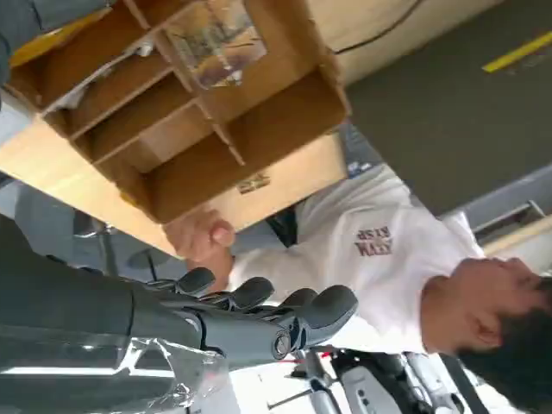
Along the optical axis, what's the offset from the surface at 78,49 to the surface at 159,141? A rough figure will do.
8cm
What's nearer the camera in this picture, the surface at 228,169 or the surface at 267,384?
The surface at 228,169
How far apart are the surface at 78,49 and the surface at 260,160 in real space, point to point? A rough figure will do.
17cm
Is it the surface at 75,59 or the surface at 183,168 that's farther from the camera?
The surface at 183,168
what depth is the surface at 260,160 at
A rough figure will do.
33cm
